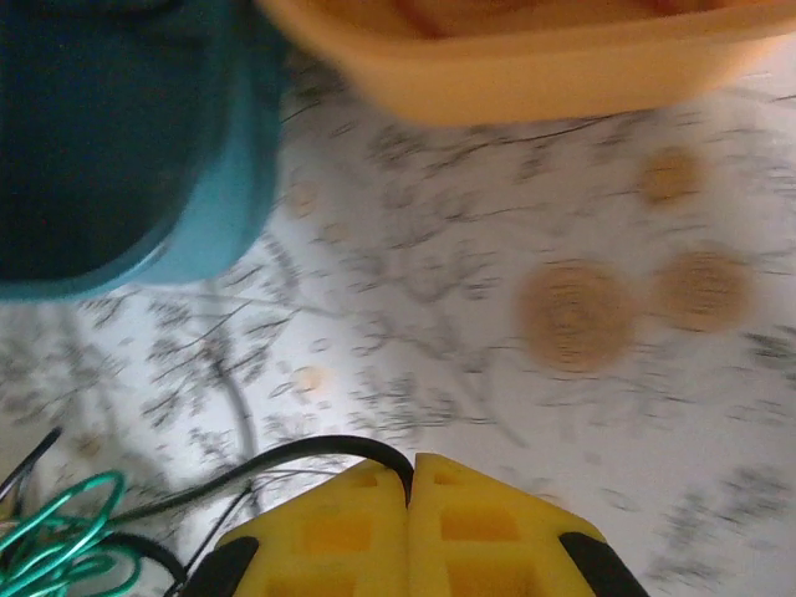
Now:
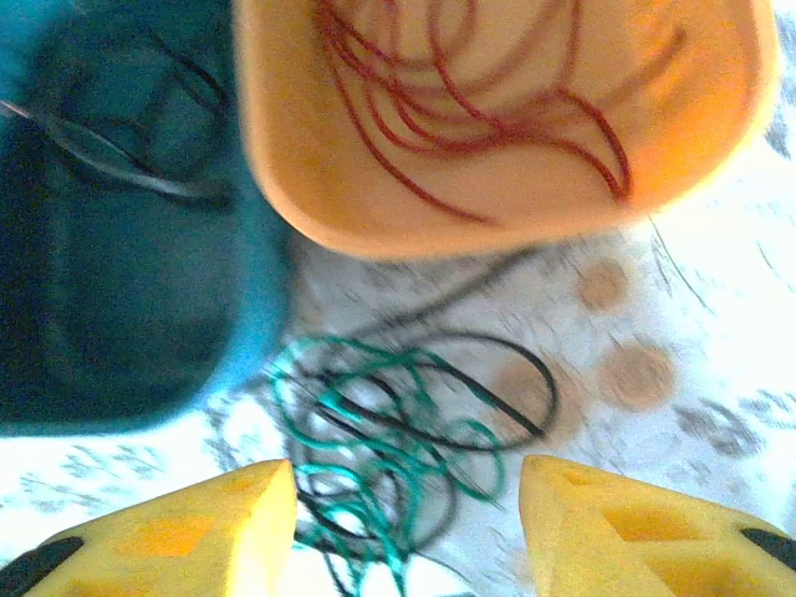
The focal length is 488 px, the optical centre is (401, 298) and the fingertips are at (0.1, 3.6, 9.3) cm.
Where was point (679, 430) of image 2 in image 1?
[750, 363]
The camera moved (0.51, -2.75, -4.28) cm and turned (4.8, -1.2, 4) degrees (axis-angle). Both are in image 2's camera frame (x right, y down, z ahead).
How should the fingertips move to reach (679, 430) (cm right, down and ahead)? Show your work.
Match in image 1: (750, 363)
Lens distortion: small
Without the rotation = (750, 363) rotated by (-4.8, 1.2, -4) degrees = (776, 381)
Parallax in x = 776 - 679 = 97 px
Pixels from centre = 776 - 401 = 375 px
Depth = (focal length * move right - pixels from centre * move ahead) / parallax = (488 * 0.51 - 375 * (-4.28)) / 97 = (248.88 - (-1605)) / 97 = 1853.88 / 97 = 19.1 cm
Right of the camera ≈ 11.0 cm
Down from the camera ≈ 5.3 cm
Offset = (right, down, depth) - fingertips = (11.0, 5.3, 19.1) - (0.1, 3.6, 9.3) = (10.9, 1.7, 9.8) cm
Would closing now pinch that exact spot? no
